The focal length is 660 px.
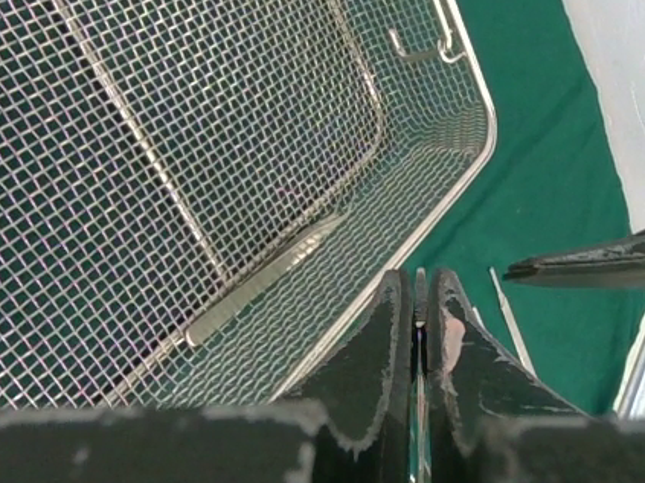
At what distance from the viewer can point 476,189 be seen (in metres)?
0.481

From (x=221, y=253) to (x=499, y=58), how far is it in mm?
313

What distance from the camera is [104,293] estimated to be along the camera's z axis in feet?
0.917

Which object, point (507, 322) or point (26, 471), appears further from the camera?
point (507, 322)

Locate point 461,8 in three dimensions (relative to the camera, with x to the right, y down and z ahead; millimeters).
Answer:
(105, -177, 480)

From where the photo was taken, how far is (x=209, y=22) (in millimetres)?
318

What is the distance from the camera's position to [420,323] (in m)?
0.108

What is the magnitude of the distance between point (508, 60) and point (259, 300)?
32.3 cm

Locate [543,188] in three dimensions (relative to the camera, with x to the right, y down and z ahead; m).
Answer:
(0.194, -0.046, 0.557)

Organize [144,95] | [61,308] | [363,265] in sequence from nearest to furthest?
[61,308] < [144,95] < [363,265]

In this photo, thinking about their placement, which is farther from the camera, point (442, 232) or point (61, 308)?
point (442, 232)

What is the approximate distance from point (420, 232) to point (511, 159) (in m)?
0.234

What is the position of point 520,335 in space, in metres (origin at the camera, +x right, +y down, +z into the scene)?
(0.161, 0.077, 0.522)

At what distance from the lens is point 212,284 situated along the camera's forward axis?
1.035ft

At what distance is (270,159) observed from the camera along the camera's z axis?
1.121 feet

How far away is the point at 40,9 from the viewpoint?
26.5cm

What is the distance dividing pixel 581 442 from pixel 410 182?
13.72 inches

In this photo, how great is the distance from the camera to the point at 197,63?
0.318 m

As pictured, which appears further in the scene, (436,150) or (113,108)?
(436,150)

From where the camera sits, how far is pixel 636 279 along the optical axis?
161 millimetres

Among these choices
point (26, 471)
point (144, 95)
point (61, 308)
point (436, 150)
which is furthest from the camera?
point (436, 150)

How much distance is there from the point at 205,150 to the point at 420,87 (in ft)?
0.481

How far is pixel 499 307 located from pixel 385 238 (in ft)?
0.675
